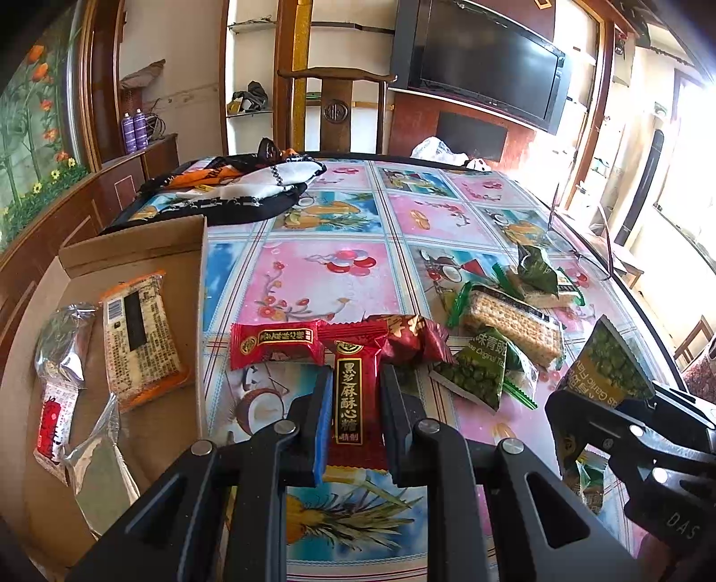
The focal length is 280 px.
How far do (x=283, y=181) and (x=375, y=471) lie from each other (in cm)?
35.0

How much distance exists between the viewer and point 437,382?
172 millimetres

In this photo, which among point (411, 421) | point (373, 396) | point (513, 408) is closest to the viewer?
point (411, 421)

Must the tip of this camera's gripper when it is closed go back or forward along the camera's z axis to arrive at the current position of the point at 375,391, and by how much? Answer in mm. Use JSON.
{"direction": "back", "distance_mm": 21}

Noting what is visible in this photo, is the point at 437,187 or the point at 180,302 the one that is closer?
the point at 180,302

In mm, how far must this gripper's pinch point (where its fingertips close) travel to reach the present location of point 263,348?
68

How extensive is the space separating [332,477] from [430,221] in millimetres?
310

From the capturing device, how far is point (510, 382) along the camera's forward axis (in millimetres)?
154

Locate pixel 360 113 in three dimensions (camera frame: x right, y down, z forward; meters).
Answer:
(0.022, -1.044, 1.275)

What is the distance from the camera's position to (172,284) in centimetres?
20.8

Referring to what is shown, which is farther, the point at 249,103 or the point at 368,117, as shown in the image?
the point at 368,117

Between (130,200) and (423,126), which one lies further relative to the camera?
(423,126)

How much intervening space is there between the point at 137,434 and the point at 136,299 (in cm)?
10.2

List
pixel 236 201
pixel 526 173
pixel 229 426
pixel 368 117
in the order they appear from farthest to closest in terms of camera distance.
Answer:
pixel 526 173 > pixel 368 117 > pixel 236 201 > pixel 229 426

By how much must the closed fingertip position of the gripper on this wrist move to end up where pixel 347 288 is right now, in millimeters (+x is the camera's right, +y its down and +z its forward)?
(-8, -45, 101)

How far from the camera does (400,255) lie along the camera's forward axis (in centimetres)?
27.3

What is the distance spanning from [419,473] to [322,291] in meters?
0.18

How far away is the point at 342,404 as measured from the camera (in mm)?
106

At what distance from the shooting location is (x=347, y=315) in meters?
0.21

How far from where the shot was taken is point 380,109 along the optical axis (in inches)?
35.26

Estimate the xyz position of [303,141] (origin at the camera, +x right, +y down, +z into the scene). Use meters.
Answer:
(-0.285, -0.852, 1.274)

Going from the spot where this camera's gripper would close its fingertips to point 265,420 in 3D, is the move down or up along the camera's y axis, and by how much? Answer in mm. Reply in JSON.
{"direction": "down", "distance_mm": 35}

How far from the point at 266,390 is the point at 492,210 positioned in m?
0.43

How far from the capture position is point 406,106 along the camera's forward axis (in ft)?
4.05

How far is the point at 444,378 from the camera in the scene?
0.554 ft

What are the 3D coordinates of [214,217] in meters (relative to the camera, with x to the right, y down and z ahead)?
(-0.173, -0.102, 0.292)

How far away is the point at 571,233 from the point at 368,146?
4.412ft
